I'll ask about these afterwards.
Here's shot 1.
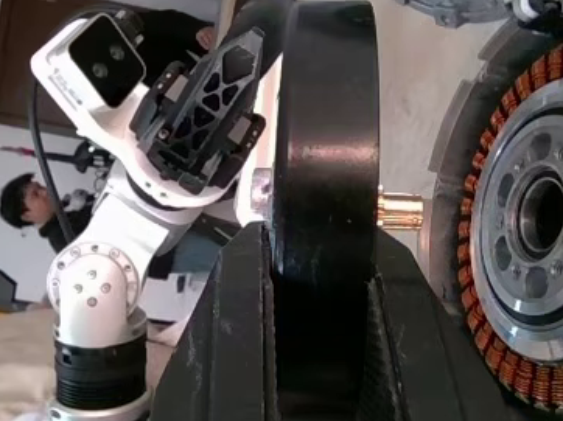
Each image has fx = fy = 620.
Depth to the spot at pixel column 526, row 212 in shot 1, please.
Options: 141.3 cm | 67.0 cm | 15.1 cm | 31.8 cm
15.1 cm
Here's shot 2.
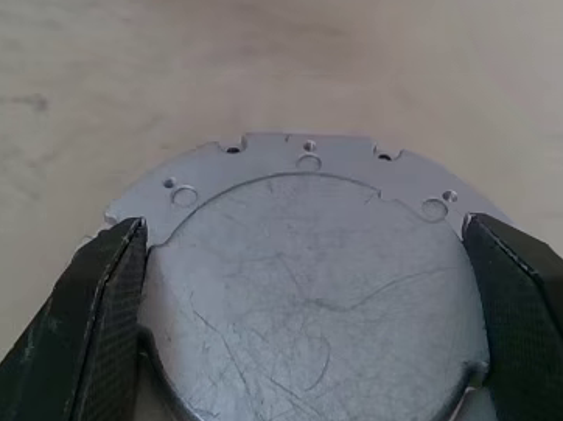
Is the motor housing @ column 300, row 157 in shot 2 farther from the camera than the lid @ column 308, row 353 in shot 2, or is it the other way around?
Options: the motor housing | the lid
the motor housing
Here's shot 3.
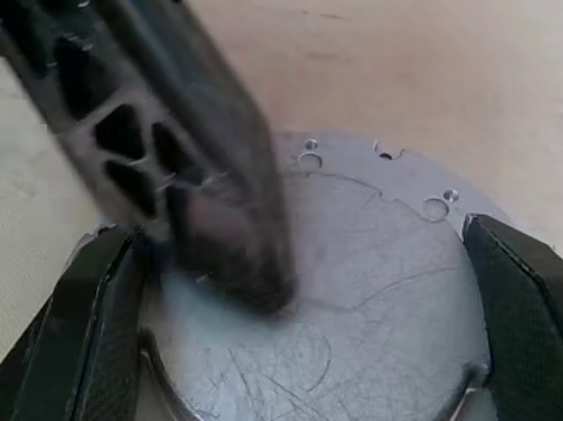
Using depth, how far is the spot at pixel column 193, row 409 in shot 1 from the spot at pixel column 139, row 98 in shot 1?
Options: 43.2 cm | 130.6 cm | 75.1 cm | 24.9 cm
24.9 cm
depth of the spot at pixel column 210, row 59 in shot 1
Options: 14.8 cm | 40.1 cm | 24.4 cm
24.4 cm
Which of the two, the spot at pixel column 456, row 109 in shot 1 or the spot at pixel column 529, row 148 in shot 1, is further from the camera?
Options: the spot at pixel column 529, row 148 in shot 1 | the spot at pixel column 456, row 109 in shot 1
the spot at pixel column 456, row 109 in shot 1
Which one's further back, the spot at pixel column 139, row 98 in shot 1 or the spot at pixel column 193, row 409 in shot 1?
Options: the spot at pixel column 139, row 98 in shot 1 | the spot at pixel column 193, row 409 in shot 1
the spot at pixel column 139, row 98 in shot 1
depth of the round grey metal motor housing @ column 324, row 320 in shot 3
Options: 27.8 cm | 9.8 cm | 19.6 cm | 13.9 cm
9.8 cm
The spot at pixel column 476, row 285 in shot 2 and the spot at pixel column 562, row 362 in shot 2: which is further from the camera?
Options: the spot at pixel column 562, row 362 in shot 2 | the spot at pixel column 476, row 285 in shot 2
the spot at pixel column 476, row 285 in shot 2
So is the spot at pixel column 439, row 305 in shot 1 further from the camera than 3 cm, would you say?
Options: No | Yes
Yes
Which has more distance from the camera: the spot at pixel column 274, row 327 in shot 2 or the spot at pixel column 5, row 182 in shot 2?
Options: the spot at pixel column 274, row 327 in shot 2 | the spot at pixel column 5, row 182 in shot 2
the spot at pixel column 5, row 182 in shot 2
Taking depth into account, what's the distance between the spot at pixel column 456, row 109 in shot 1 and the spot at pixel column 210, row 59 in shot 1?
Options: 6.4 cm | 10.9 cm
10.9 cm
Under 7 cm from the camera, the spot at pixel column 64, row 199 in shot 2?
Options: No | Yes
No
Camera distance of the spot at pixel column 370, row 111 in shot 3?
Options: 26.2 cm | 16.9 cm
16.9 cm
